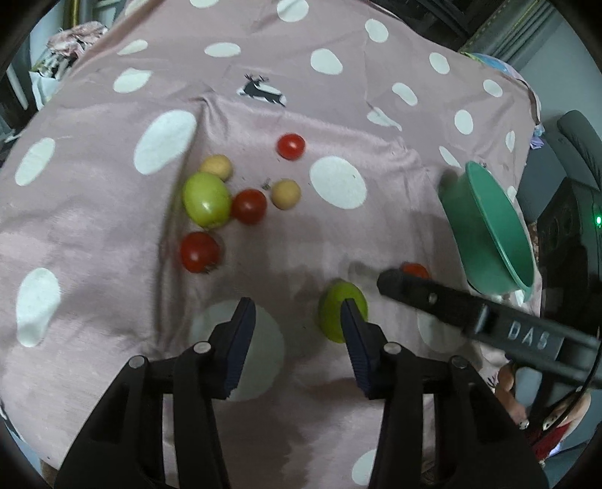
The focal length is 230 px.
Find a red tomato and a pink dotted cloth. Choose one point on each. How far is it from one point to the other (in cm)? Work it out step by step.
Red tomato: pixel (248, 206), depth: about 16.5 cm
Pink dotted cloth: pixel (113, 233), depth: about 13.1 cm
Gap across the image: about 10.5 cm
Depth gap = 16.5 - 13.1 = 3.4 cm
Distance = sqrt(gap across the image^2 + depth gap^2) = sqrt(10.5^2 + 3.4^2) = 11.0 cm
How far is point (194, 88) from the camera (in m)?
0.200
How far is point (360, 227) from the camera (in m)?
0.220
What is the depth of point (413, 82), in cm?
40.2
